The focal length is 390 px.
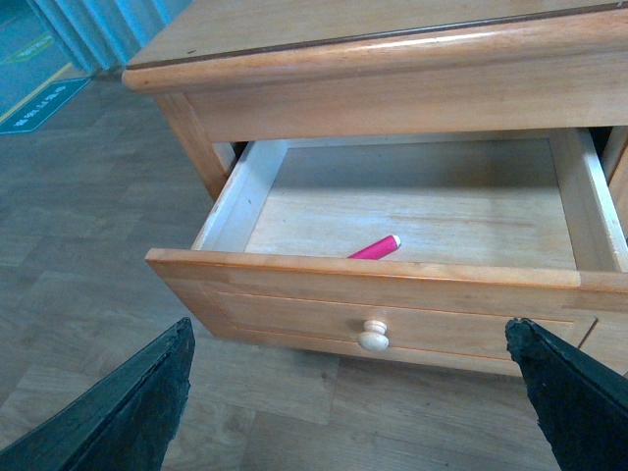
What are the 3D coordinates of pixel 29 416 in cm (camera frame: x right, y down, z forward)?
(-53.7, 33.3, 73.0)

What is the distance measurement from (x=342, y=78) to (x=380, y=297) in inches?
7.08

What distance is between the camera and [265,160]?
0.483m

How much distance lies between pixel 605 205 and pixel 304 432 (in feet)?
1.648

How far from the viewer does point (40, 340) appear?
2.775 ft

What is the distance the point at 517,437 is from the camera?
1.749 ft

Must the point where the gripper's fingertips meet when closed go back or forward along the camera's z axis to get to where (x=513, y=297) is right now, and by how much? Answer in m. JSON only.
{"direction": "forward", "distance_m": 0.144}

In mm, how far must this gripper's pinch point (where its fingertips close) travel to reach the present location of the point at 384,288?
173

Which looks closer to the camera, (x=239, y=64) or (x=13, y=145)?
(x=239, y=64)

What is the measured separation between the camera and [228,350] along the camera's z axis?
2.372 feet

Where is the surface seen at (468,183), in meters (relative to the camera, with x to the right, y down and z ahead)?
(0.172, -0.063, 0.434)

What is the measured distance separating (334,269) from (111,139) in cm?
138.4

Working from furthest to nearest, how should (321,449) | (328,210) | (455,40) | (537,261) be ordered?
1. (321,449)
2. (328,210)
3. (537,261)
4. (455,40)

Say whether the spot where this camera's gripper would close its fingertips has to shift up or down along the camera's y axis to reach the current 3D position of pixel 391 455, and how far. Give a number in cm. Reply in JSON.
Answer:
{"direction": "down", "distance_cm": 28.5}

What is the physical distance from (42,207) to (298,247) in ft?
3.688

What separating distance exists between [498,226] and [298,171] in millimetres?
251

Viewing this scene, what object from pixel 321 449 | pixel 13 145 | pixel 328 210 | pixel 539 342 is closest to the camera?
pixel 539 342

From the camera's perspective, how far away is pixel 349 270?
0.870ft

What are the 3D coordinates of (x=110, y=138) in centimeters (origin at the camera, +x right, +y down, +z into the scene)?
(-73.0, -36.3, 138.5)

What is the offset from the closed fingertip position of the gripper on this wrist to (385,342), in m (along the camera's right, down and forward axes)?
(0.046, 0.056, 0.199)

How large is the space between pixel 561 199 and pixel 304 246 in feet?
0.878

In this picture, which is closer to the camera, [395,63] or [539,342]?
[539,342]

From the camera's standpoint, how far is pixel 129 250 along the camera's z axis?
97.2 cm

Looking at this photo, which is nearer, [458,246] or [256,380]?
[458,246]

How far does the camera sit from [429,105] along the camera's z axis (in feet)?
1.052

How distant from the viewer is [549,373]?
8.5cm

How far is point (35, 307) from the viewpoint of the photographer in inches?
35.99
